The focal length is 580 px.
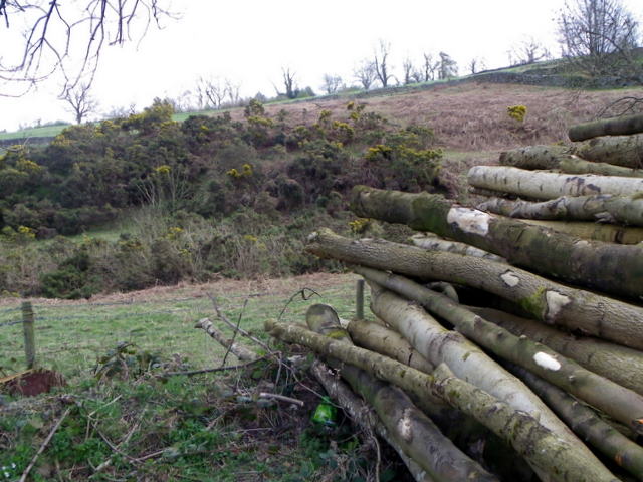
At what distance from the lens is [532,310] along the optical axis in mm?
3338

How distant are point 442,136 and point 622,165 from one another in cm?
2408

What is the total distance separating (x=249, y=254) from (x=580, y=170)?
11368 millimetres

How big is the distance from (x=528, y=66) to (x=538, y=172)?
142ft

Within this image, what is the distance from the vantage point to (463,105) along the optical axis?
32625mm

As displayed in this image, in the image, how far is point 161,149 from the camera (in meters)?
24.4

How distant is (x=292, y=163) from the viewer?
23.6 m

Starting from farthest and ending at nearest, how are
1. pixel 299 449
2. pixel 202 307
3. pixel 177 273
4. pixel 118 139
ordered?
pixel 118 139 > pixel 177 273 > pixel 202 307 > pixel 299 449

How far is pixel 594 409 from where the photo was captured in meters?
2.84

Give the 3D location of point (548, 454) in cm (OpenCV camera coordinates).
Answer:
(92, 87, 235)

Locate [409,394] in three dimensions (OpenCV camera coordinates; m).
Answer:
(0.53, 0.92, 3.50)

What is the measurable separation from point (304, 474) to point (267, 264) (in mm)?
11670

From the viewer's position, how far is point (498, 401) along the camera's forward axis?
2.70 m

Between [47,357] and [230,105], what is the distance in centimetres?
3868

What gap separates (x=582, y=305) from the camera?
312 cm

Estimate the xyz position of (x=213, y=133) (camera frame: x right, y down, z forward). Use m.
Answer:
(-4.96, -4.96, 26.67)

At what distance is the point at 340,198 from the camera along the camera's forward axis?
2153cm

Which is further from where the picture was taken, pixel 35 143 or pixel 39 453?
pixel 35 143

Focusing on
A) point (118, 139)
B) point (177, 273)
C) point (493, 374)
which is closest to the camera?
point (493, 374)

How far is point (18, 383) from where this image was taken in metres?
4.70

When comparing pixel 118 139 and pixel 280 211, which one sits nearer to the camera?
pixel 280 211

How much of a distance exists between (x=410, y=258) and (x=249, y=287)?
9.32 meters

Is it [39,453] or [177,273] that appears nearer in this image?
[39,453]
